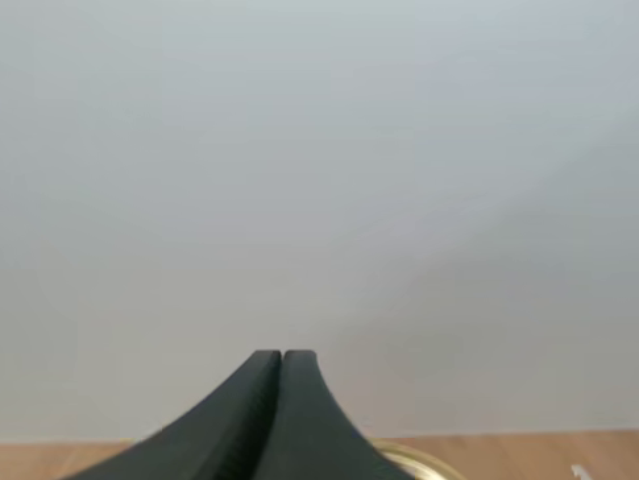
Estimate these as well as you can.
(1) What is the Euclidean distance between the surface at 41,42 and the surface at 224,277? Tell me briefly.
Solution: ~25.9 cm
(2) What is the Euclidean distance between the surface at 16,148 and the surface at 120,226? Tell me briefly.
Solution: ~11.1 cm
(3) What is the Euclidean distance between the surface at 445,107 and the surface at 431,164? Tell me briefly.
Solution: ~5.4 cm
